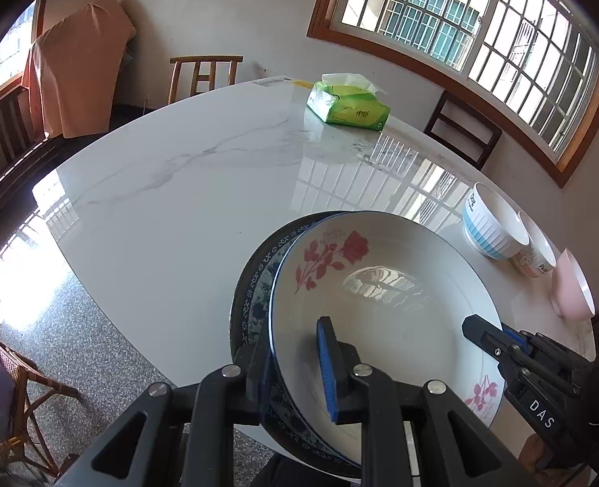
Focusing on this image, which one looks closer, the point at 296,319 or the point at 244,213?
the point at 296,319

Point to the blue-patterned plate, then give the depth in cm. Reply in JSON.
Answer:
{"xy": [257, 290], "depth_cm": 14.1}

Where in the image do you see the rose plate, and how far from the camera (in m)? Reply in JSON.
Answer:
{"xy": [380, 302], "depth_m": 0.154}

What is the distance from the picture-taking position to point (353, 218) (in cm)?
16.6

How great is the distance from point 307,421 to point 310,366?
0.103 ft

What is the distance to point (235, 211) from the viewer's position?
0.700ft

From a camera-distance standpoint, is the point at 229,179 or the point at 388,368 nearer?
the point at 388,368

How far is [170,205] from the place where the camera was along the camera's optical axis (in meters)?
0.203

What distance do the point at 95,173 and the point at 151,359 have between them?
9.49 inches

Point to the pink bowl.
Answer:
(572, 286)

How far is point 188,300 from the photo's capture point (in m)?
0.152

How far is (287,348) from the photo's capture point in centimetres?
10.1

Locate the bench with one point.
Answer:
(9, 133)

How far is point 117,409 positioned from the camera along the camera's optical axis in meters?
0.501

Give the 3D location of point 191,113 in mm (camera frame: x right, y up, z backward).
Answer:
(-180, 222, -338)

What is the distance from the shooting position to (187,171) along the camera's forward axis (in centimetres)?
23.7

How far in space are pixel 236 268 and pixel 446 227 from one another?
0.874 ft

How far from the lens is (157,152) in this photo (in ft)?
0.828

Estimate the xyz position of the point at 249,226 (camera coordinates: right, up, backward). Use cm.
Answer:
(-4.3, 1.5, -20.6)

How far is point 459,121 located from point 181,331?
124.6cm

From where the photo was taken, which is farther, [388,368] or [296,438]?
[388,368]
